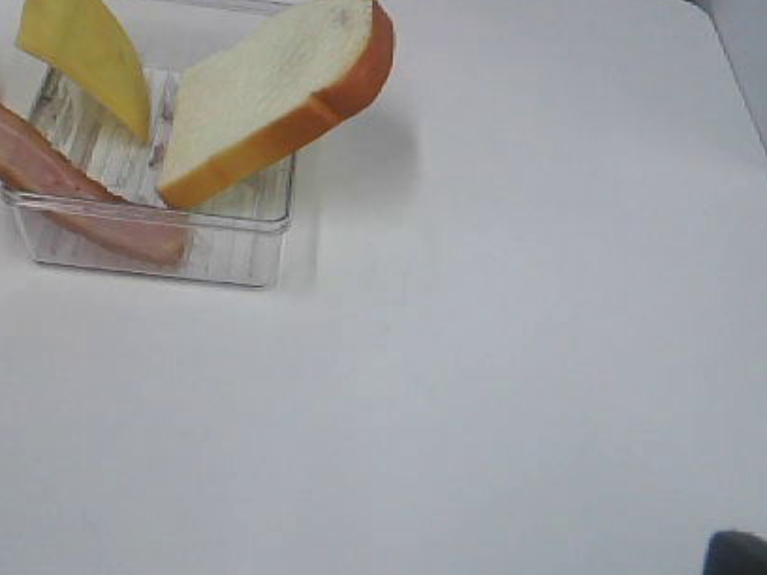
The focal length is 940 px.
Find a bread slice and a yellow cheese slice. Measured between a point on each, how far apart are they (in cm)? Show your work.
Bread slice: at (313, 66), depth ~ 44.4 cm
Yellow cheese slice: at (70, 29), depth ~ 49.1 cm
Offset in the image plane ~ 13.1 cm
Depth offset = 49.1 - 44.4 = 4.7 cm
Distance = sqrt(offset in the image plane**2 + depth offset**2) = sqrt(13.1**2 + 4.7**2) = 13.9 cm
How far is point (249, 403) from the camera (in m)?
0.416
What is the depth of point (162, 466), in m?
0.392
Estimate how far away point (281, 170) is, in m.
0.481
